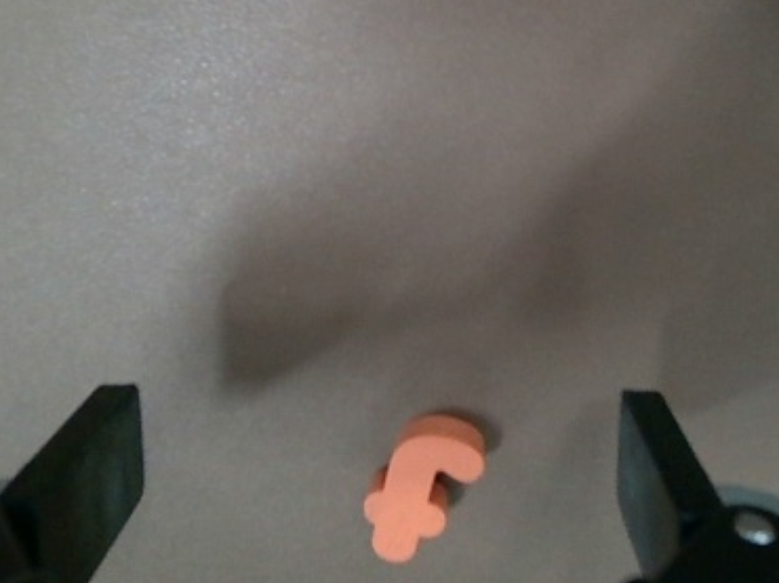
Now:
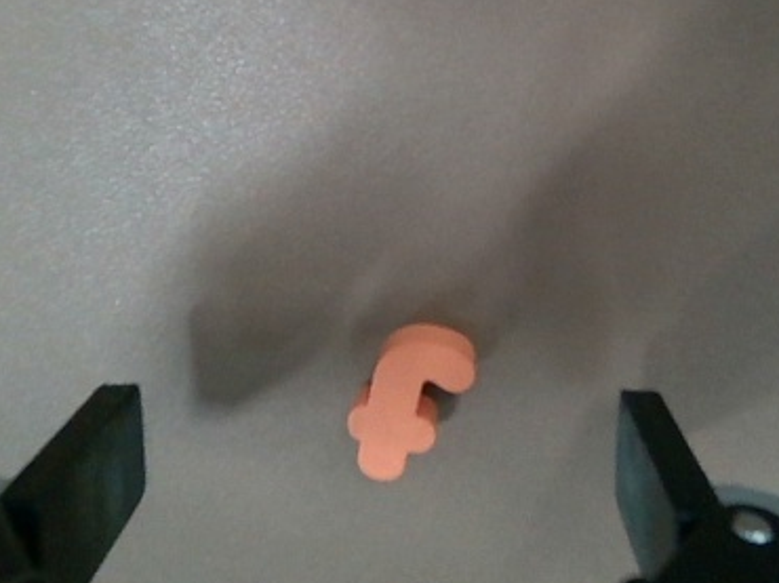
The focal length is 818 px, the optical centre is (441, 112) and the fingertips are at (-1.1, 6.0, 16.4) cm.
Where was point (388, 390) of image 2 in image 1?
[402, 478]
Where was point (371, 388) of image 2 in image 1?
[387, 474]
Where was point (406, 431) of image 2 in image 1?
[418, 517]
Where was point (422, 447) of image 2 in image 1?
[433, 531]
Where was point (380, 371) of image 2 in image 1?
[395, 459]
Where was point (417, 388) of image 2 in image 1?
[430, 477]
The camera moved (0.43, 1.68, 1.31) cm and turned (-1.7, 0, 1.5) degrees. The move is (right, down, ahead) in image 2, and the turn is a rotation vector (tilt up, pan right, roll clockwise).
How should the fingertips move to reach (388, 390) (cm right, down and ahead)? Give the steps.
Match in image 1: (402, 478)
Lens distortion: small
Corrected for the turn = (402, 478) rotated by (1.7, 0, -1.5) degrees = (412, 450)
Parallax in y = 450 - 390 = 60 px
Pixels from centre = 450 - 112 = 338 px
Depth = (focal length * move down - pixels from centre * move ahead) / parallax = (818 * 1.68 - 338 * 1.31) / 60 = (1374.24 - 442.78) / 60 = 931.46 / 60 = 15.5 cm
Right of the camera = (x - centre x) * depth / focal length = (388 - 441) * 15.5 / 818 = -1.0 cm
Down from the camera = (y - centre y) * depth / focal length = (390 - 112) * 15.5 / 818 = 5.3 cm
Offset = (right, down, depth) - fingertips = (-1.0, 5.3, 15.5) - (-1.1, 6.0, 16.4) = (0.1, -0.7, -0.9) cm
Between the fingers? yes
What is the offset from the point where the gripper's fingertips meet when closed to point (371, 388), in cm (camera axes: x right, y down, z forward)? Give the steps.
Match in image 1: (387, 474)
Lens distortion: small
Corrected for the turn = (387, 474) rotated by (1.7, 0, -1.5) degrees = (397, 447)
Parallax in y = 447 - 388 = 59 px
Pixels from centre = 447 - 112 = 335 px
Depth = (focal length * move down - pixels from centre * move ahead) / parallax = (818 * 1.68 - 335 * 1.31) / 59 = (1374.24 - 438.85) / 59 = 935.39 / 59 = 15.9 cm
Right of the camera = (x - centre x) * depth / focal length = (371 - 441) * 15.9 / 818 = -1.4 cm
Down from the camera = (y - centre y) * depth / focal length = (388 - 112) * 15.9 / 818 = 5.4 cm
Offset = (right, down, depth) - fingertips = (-1.4, 5.4, 15.9) - (-1.1, 6.0, 16.4) = (-0.3, -0.6, -0.5) cm
Between the fingers? yes
